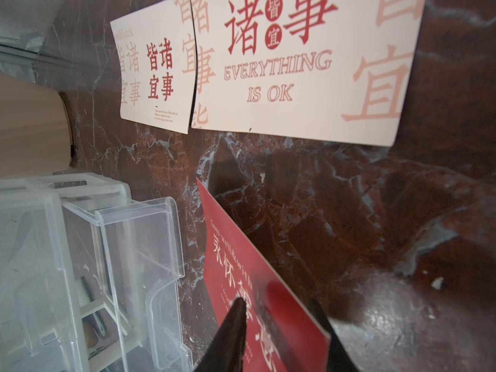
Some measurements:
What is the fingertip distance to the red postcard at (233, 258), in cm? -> ~3.7 centimeters
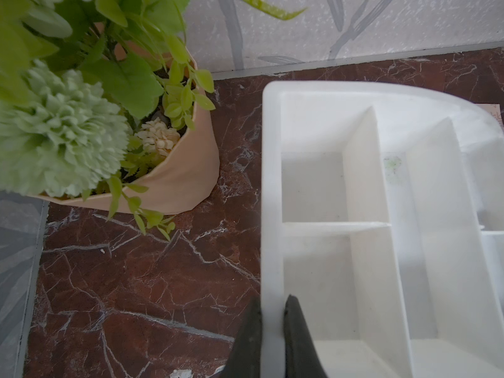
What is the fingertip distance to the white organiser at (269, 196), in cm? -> ~4.7 centimeters
